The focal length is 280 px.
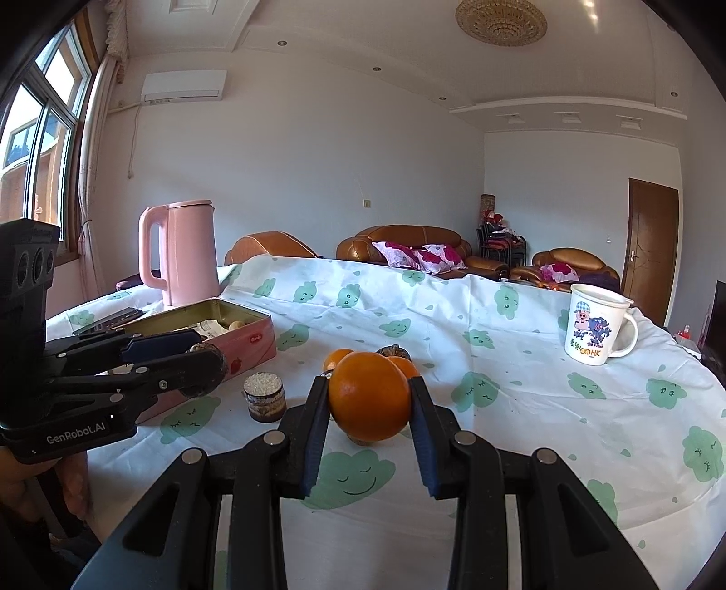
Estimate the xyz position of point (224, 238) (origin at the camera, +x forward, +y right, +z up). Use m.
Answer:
(2.242, -1.290, 0.672)

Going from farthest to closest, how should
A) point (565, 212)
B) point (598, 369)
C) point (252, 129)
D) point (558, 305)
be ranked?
point (565, 212)
point (252, 129)
point (558, 305)
point (598, 369)

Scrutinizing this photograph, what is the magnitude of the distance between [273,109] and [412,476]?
3020 millimetres

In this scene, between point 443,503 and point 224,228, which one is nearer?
point 443,503

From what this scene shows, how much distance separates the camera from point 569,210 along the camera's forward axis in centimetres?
313.6

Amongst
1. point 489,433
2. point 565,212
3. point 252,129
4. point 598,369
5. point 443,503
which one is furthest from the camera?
point 565,212

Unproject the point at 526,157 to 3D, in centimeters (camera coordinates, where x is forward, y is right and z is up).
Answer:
(349.3, 261.4, 253.9)

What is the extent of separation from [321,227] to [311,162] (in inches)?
27.90

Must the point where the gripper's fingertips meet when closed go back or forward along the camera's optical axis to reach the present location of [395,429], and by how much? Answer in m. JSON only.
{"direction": "back", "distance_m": 0.029}

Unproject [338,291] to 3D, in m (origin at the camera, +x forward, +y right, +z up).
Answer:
(0.522, -0.052, 0.041)

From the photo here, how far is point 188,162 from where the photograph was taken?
181.8 centimetres

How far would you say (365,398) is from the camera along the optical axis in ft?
0.319

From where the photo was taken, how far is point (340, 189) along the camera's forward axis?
280.2 cm

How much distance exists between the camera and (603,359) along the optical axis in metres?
0.281

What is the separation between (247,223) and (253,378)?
2.507 m

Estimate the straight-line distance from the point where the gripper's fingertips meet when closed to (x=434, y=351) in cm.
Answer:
22.0

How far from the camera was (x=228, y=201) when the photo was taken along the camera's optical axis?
2.163 metres

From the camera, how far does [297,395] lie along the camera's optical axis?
0.799 ft

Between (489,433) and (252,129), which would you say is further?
(252,129)

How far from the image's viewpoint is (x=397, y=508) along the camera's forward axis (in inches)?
5.30

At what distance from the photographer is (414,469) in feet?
0.541

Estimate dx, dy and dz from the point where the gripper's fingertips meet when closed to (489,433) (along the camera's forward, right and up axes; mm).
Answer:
(61, 96, -59)

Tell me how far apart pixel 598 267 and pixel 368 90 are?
3.662m

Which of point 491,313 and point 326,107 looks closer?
point 491,313

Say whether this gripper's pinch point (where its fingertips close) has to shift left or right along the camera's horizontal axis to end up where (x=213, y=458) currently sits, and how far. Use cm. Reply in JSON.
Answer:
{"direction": "left", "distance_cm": 4.9}

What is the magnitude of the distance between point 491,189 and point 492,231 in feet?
3.098

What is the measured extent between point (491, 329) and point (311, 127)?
9.492 feet
